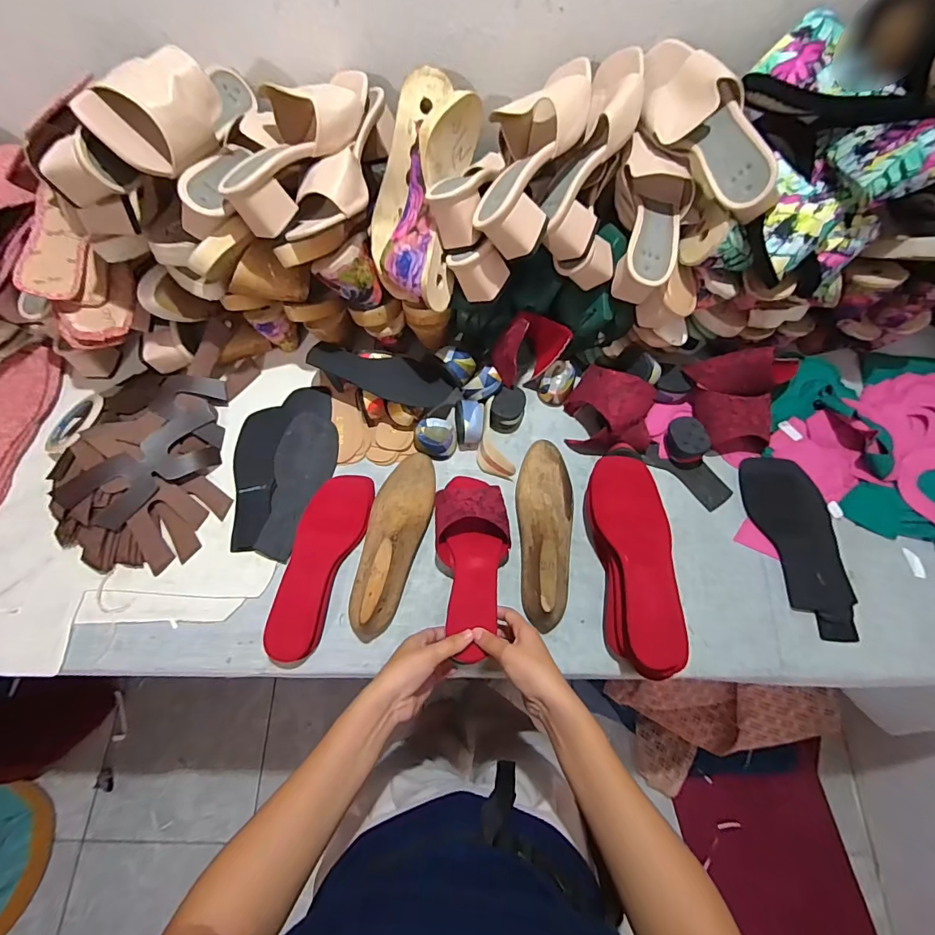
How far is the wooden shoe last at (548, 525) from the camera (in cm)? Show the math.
Endpoints: (545, 440), (545, 634)
True size ≈ 24.9 cm
Apparent size = 634 - 440 = 194 px
Focal length ≈ 450 px
Distance from the camera = focal length × true size / apparent size = 450 × 24.9 / 194 = 57.8 cm
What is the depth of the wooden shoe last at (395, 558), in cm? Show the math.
Endpoints: (421, 453), (359, 639)
True size ≈ 24.7 cm
Apparent size = √((421 - 359)² + (639 - 453)²) = 196 px
Distance from the camera = focal length × true size / apparent size = 450 × 24.7 / 196 = 56.7 cm
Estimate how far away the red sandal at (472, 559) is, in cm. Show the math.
Endpoints: (468, 476), (474, 663)
True size ≈ 23.5 cm
Apparent size = √((474 - 468)² + (663 - 476)²) = 187 px
Distance from the camera = focal length × true size / apparent size = 450 × 23.5 / 187 = 56.6 cm
